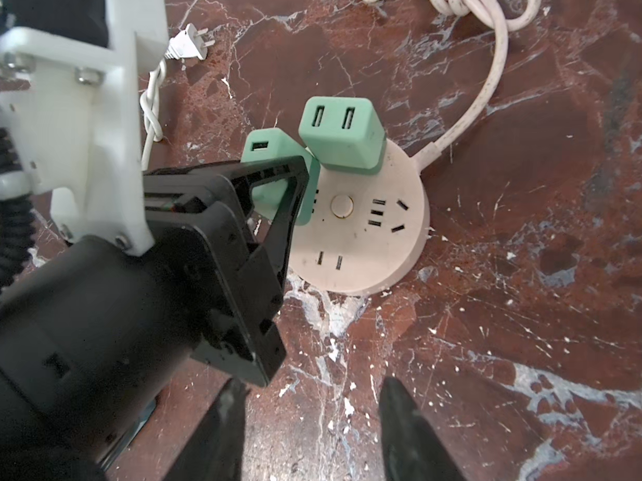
The forward offset of the round socket block at <357, 249> from the gripper's fingertips along the gripper's axis is 4.5 in.
Projected onto the approach axis, the distance from the fingertips to the green plug at <343, 132> comes to 4.7 in.
Aligning the TCP with the round socket block at <357, 249> requires a shift to the right.
In the wrist camera image, pointing straight at the green plug at <343, 132> requires the gripper to move up.
The lateral offset of the green plug at <343, 132> from the gripper fingertips is 0.8 in right.
